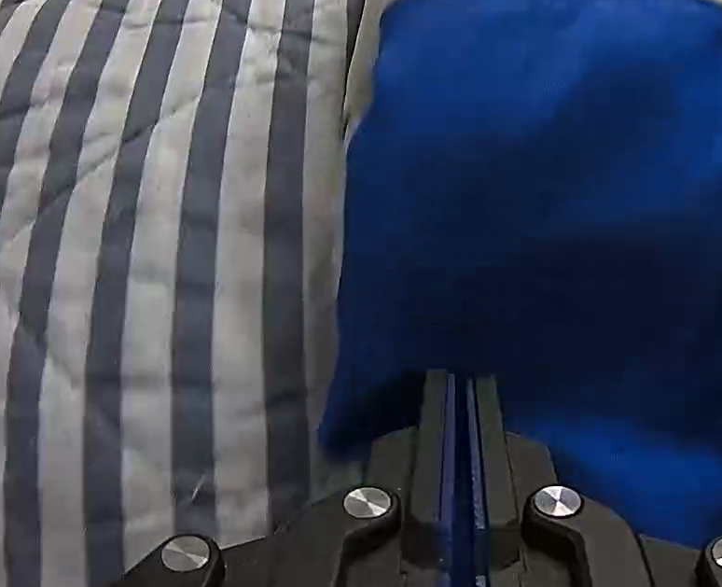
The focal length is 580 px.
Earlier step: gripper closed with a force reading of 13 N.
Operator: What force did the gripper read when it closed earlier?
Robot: It read 13 N.
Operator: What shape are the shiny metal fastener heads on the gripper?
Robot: They're round, like flat discs.
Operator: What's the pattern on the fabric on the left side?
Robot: Grey and white stripes
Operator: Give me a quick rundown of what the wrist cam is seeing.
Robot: A dark gripper with its jaws nearly shut comes in from the bottom of the frame. Behind it, a plain blue piece of fabric or a cushion takes up the right side, and grey and white fabric that looks like bedding covers the left.
Operator: Hey, which is nearer the camera, the striped bed located at [27, 177] or pixel [511, 340]?
Robot: Pixel [511, 340].
